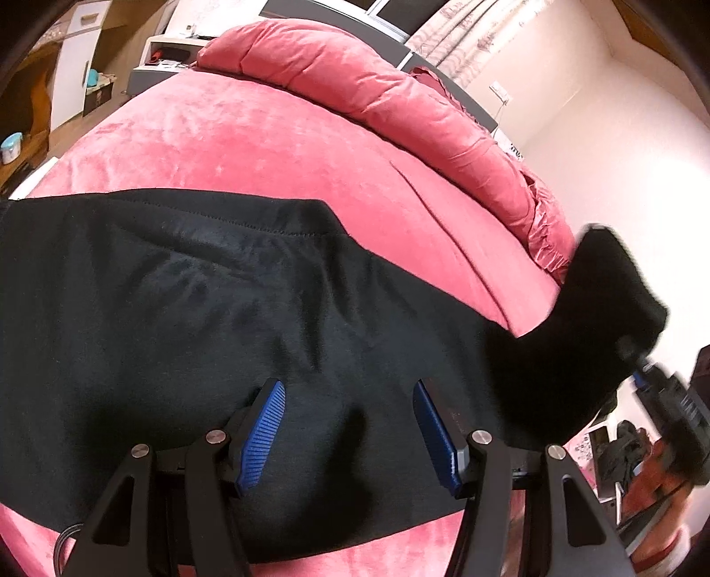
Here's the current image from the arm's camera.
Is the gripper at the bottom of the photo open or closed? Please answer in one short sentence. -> The gripper is open.
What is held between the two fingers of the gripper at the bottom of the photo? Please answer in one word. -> Nothing
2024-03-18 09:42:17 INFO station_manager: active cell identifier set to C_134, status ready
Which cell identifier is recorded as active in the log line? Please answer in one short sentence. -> The active cell identifier is C_134.
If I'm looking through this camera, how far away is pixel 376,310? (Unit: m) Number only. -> 0.203
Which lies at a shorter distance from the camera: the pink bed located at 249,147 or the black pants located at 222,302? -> black pants
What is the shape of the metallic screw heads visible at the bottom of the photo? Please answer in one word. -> Round
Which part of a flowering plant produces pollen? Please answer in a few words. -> The anther of the stamen
